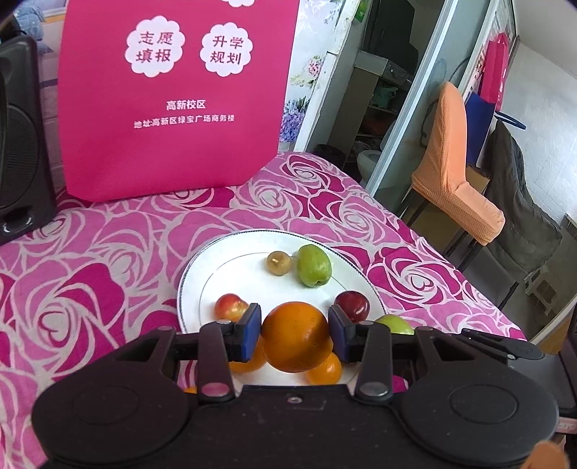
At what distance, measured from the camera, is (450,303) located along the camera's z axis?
32.8 cm

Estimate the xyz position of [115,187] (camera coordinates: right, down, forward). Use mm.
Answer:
(-212, -70, 259)

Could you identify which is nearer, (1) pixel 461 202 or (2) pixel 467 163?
(1) pixel 461 202

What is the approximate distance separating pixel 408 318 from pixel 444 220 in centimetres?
121.5

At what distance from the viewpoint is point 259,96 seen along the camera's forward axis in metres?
0.312

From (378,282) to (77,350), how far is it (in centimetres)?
33.5

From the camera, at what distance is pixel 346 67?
5.526ft

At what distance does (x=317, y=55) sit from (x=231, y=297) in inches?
19.69

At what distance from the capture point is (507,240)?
1070mm

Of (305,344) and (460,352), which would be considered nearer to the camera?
(460,352)

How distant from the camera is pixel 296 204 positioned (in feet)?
1.288

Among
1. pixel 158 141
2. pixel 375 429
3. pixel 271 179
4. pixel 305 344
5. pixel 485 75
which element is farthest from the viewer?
pixel 485 75

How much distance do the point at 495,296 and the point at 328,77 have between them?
1.519m

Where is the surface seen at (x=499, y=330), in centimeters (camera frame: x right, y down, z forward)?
(31.2, 12.8, 30.7)

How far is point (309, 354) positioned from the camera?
132 mm

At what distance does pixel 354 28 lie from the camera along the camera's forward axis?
1.411 meters

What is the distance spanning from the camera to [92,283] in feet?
0.653

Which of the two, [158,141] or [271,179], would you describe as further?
[271,179]

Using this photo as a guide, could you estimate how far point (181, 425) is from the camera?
0.148 feet

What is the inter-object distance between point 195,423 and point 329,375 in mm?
167

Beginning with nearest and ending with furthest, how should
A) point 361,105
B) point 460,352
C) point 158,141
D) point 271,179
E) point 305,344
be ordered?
point 460,352, point 305,344, point 158,141, point 271,179, point 361,105

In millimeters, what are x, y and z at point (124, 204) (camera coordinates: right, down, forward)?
(-209, -52, 279)

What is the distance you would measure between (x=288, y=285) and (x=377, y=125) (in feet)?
7.017
